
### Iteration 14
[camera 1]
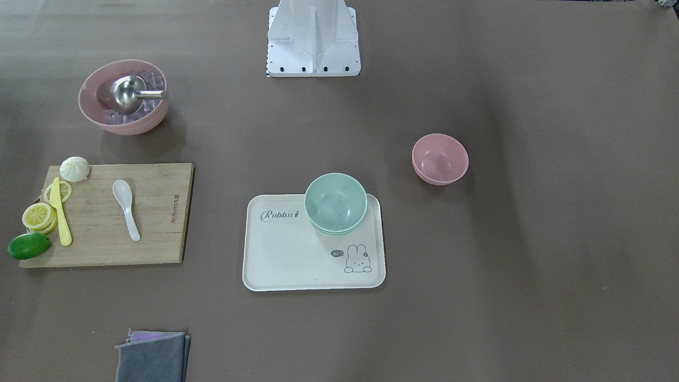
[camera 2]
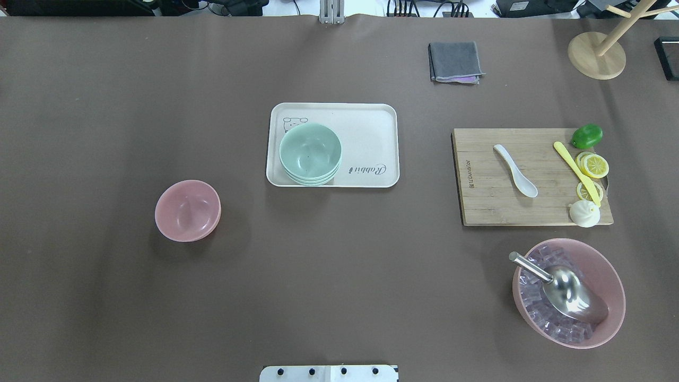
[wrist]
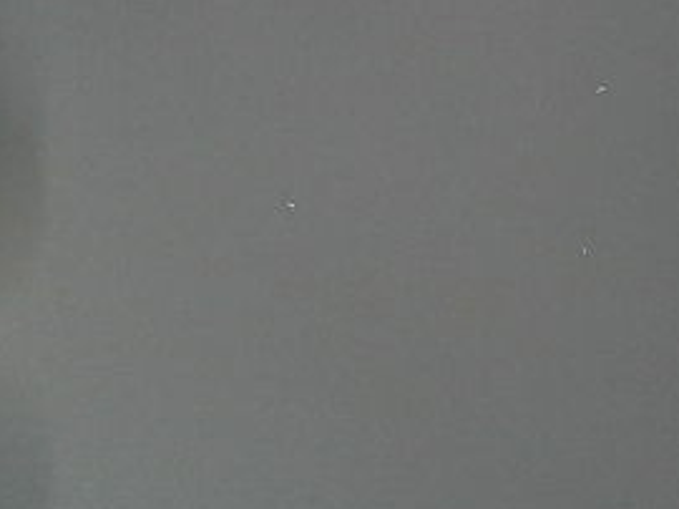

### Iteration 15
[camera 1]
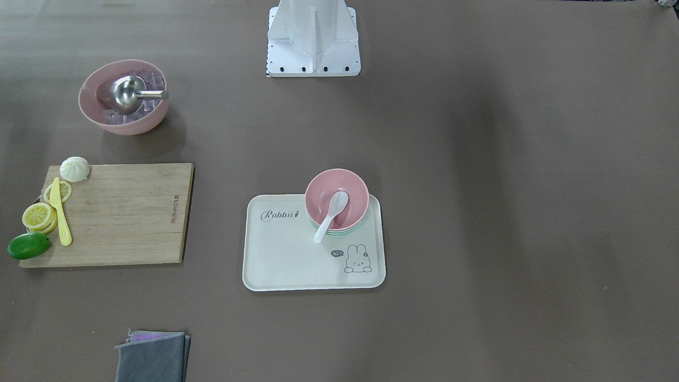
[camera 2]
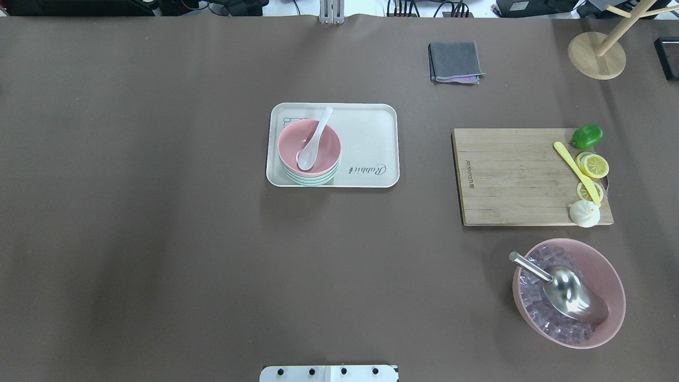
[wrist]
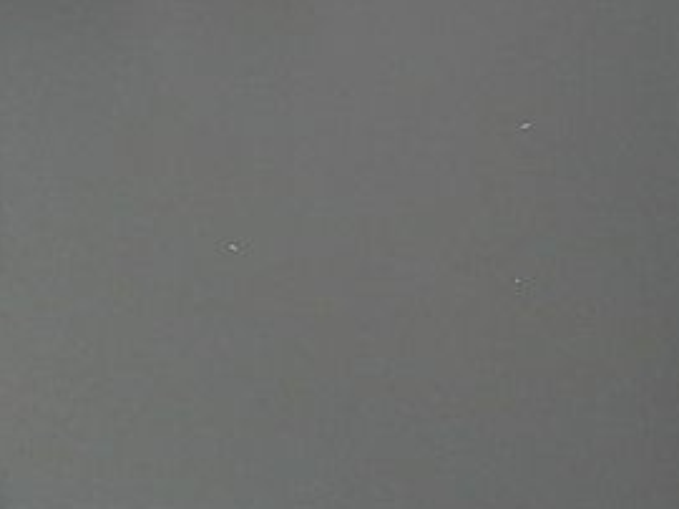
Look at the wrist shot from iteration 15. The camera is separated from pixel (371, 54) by 38.1 centimetres.
